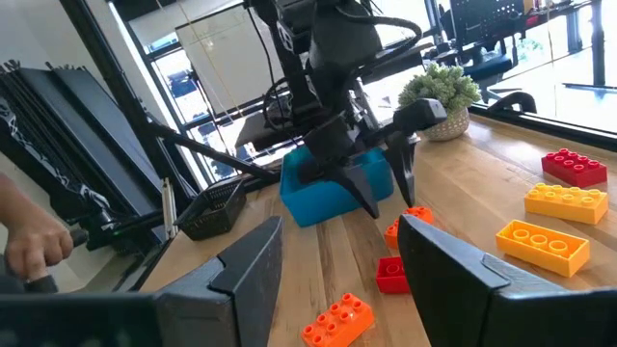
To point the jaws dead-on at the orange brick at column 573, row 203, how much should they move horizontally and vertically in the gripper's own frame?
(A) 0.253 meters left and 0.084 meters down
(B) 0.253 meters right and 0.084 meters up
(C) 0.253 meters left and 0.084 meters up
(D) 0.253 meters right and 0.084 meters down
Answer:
D
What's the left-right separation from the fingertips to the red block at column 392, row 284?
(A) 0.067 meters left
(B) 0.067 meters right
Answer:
B
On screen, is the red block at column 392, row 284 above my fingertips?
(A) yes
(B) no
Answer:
B
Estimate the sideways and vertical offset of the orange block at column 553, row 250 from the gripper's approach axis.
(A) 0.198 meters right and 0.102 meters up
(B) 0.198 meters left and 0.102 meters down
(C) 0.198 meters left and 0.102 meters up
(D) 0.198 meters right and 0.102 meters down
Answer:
D
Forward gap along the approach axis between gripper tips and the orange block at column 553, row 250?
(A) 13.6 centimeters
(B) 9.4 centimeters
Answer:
A
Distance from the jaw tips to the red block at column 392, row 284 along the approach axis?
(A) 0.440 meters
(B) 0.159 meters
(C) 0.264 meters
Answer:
B
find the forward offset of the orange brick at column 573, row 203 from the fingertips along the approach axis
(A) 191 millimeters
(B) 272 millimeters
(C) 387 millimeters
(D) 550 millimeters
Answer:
A
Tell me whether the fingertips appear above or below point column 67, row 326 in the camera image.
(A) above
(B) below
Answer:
A
